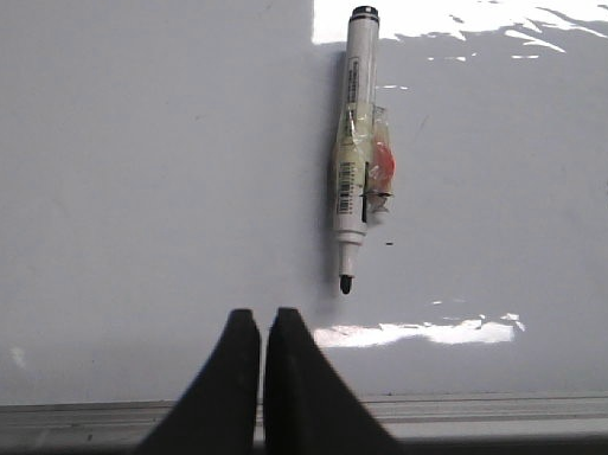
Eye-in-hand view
### Say someone nudges the whiteboard @ (97, 162) straight away from the middle of the picture. Would it slide left or right?
left

### If a pan meant to centre the whiteboard @ (97, 162) went the wrong way, which edge of the view would the whiteboard @ (97, 162) drift toward, left or right?
left

